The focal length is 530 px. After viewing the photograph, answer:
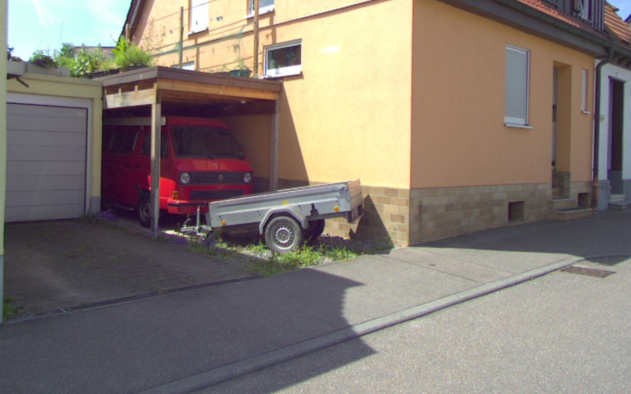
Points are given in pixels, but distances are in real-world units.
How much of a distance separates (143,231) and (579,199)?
372 inches

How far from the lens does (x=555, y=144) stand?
12823 millimetres

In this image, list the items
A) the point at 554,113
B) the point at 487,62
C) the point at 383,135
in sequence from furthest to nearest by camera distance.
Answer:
the point at 554,113
the point at 487,62
the point at 383,135

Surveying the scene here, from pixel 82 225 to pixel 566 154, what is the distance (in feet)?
33.4

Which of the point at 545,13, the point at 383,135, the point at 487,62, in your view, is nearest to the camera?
the point at 383,135

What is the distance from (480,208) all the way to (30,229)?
735 centimetres

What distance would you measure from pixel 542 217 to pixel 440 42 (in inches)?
185

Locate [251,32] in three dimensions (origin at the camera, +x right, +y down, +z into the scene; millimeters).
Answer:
(-1261, -3128, 10301)

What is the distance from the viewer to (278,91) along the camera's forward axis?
9.78 metres

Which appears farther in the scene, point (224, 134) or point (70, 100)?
point (224, 134)

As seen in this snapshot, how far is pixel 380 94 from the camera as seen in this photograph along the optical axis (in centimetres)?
836

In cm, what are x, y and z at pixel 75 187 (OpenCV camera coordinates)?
(-426, -14, 900)

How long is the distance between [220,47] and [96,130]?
327 centimetres

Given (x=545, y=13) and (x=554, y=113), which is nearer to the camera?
(x=545, y=13)

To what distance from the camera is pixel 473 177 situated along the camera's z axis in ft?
30.8

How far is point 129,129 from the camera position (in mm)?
9977

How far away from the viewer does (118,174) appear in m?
10.1

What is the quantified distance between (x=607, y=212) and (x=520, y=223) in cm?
379

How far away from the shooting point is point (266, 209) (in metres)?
7.68

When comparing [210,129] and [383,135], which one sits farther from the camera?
[210,129]

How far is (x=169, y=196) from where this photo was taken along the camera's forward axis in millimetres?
8809

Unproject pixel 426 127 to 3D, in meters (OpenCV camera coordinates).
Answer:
(1.63, -1.02, 8.26)

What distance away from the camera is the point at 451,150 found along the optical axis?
8.87m
